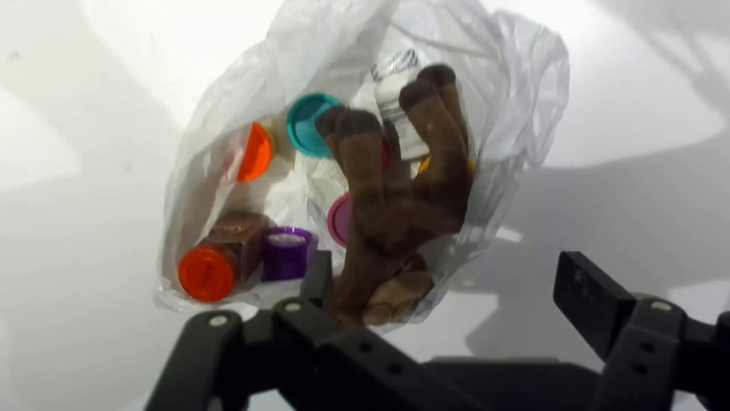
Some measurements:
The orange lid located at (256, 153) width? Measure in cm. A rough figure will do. Something like 2 cm.
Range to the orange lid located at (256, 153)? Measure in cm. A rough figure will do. Roughly 34 cm.
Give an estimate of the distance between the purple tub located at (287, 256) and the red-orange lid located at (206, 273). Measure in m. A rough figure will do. 0.08 m
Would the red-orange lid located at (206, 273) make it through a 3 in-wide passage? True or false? true
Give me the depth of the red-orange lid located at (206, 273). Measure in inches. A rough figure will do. That's 12 in.
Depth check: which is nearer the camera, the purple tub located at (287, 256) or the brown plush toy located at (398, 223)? The nearer one is the brown plush toy.
